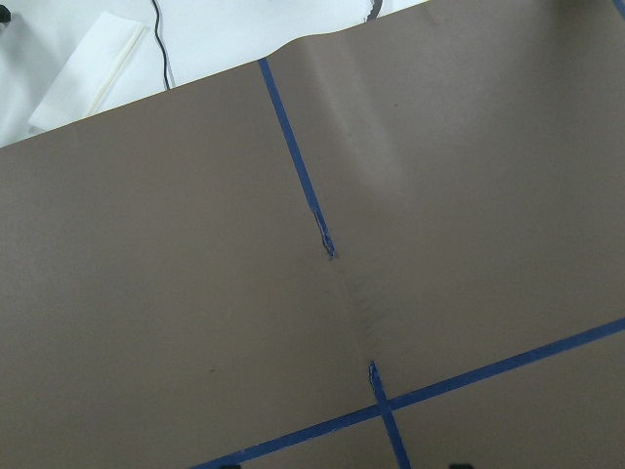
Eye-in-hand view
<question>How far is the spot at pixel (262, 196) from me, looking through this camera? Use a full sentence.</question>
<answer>In this image, the depth of the spot at pixel (262, 196) is roughly 48.4 centimetres.</answer>
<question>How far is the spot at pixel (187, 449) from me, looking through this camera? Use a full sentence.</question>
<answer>In this image, the depth of the spot at pixel (187, 449) is roughly 41.8 centimetres.</answer>
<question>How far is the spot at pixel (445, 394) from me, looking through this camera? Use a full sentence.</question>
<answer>In this image, the depth of the spot at pixel (445, 394) is roughly 40.9 centimetres.</answer>
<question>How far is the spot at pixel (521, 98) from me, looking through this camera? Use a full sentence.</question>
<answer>In this image, the depth of the spot at pixel (521, 98) is roughly 48.5 centimetres.</answer>
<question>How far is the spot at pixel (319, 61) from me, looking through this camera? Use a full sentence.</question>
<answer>In this image, the depth of the spot at pixel (319, 61) is roughly 52.5 centimetres.</answer>
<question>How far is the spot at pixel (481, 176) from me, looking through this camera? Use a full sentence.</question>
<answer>In this image, the depth of the spot at pixel (481, 176) is roughly 46.5 centimetres.</answer>
